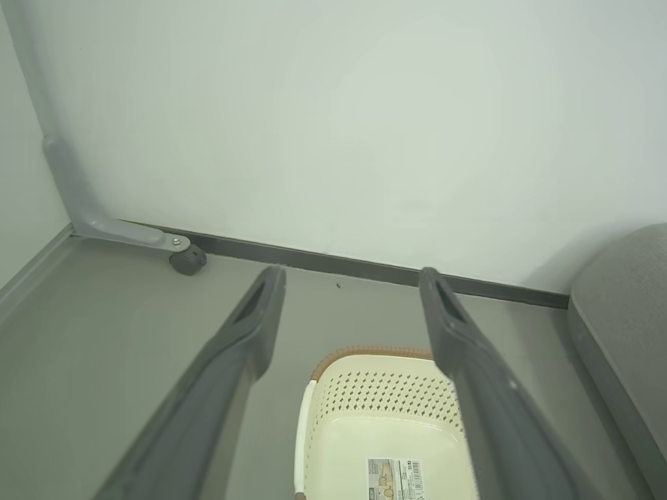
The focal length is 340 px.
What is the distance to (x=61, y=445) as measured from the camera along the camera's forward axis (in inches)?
16.70

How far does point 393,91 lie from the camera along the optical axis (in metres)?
0.515

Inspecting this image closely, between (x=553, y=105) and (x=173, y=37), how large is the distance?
57.5 cm

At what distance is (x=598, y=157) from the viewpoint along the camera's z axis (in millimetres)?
553

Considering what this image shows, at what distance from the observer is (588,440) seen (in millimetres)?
547

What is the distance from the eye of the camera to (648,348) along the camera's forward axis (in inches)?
19.24

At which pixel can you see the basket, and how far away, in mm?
(376, 396), 502 mm

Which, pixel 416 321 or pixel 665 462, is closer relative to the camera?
pixel 665 462

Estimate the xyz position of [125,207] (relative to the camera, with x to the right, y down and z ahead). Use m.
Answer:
(-0.407, -0.082, 0.672)

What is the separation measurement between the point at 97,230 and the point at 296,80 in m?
0.448

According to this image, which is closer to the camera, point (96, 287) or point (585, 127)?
point (585, 127)

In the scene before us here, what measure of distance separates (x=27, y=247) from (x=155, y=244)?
0.188 metres

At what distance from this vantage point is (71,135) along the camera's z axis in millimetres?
581

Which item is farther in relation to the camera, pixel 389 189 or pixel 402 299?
pixel 402 299

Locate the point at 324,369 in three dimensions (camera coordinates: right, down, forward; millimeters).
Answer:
(-10, 150, 415)

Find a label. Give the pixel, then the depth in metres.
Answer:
[397,479], 0.461 metres

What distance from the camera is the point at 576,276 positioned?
2.383ft

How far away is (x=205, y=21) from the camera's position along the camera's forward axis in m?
0.471

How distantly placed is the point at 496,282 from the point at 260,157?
1.898 ft
